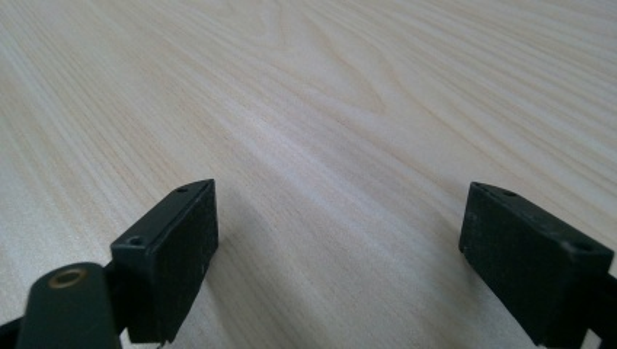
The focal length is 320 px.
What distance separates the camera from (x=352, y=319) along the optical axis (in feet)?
0.302

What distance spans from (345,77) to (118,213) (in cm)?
10.3

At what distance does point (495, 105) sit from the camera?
13.1 cm

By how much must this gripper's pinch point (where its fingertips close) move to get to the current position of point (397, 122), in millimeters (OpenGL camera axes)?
(27, 27, -14)

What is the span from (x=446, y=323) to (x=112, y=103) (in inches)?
5.81

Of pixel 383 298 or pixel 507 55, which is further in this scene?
pixel 507 55

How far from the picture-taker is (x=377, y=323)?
91 millimetres

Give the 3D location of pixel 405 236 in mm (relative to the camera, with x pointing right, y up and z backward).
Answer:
(32, -20, -104)

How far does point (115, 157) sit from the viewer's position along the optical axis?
0.119 meters

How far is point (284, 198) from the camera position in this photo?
0.363ft

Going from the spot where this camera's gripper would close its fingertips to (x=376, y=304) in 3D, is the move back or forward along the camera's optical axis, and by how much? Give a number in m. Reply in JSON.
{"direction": "back", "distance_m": 0.019}

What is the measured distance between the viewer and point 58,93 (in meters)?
0.135

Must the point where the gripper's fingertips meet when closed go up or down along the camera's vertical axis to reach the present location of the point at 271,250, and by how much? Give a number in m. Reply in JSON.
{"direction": "down", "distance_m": 0.018}

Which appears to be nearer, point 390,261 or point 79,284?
point 79,284

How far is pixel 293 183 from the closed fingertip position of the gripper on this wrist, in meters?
0.014

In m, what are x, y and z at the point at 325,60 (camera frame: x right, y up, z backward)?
(0.008, 0.052, -0.144)

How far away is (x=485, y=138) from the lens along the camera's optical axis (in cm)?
12.3

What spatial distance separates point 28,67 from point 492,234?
194mm

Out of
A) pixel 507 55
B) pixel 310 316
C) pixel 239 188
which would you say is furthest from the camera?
pixel 507 55

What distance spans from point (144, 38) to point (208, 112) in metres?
0.060

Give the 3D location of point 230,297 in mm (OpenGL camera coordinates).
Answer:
(-23, -37, -95)

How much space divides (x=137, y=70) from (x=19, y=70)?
0.175 feet

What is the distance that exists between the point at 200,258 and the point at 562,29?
193mm

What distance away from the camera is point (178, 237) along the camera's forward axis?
0.066 meters

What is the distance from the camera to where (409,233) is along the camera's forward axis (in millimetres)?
104

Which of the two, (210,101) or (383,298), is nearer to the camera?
(383,298)

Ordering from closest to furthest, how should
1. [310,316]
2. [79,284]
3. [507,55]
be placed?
[79,284]
[310,316]
[507,55]
